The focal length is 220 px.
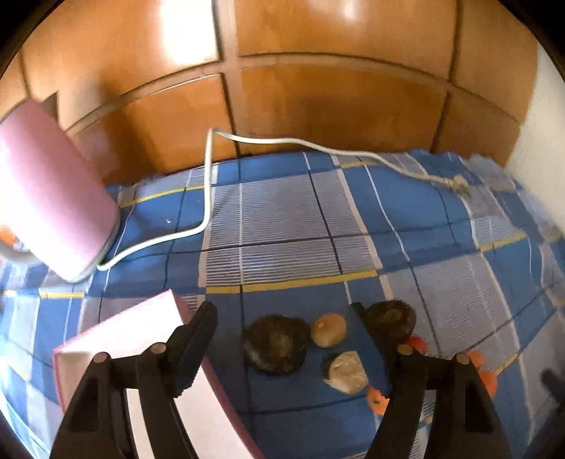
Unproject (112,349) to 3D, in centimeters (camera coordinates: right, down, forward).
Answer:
(-16.3, 10.0, 14.5)

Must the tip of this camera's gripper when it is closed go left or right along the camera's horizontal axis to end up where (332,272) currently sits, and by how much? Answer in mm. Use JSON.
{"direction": "right", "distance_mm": 49}

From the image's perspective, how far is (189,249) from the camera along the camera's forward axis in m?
0.215

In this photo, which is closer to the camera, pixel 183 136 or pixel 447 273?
pixel 447 273

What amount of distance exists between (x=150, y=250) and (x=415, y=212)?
1.062 ft

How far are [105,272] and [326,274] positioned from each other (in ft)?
0.847

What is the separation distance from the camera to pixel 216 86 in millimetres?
231

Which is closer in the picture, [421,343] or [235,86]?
[421,343]

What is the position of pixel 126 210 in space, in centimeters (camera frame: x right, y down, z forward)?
(-22.9, -5.2, 26.2)

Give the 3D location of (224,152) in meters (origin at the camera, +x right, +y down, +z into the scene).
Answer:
(-0.089, -0.150, 0.317)

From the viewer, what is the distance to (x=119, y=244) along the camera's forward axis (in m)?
0.226

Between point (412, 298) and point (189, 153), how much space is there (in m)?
0.363

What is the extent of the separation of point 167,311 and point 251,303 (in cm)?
7.2

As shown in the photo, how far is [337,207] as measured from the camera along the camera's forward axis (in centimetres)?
24.7

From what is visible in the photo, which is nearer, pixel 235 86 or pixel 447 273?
pixel 447 273

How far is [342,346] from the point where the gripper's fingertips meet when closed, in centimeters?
7.3

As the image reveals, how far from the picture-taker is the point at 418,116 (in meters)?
0.280

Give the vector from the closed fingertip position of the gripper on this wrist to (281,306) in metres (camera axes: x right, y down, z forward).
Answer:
(0.001, 0.017, 0.049)

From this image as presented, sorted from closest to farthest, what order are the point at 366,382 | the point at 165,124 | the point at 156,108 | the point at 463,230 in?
the point at 366,382
the point at 463,230
the point at 156,108
the point at 165,124

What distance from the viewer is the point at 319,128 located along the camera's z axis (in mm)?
303

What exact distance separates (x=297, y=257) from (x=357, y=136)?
0.251 metres

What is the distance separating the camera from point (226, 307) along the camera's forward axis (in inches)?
7.00

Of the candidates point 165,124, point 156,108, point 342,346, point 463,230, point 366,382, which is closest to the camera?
point 366,382

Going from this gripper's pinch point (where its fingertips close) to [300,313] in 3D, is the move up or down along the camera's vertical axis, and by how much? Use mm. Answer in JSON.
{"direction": "down", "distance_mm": 22}

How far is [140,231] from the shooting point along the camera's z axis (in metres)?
0.236

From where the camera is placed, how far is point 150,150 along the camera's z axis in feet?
0.938

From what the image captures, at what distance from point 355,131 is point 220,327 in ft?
1.122
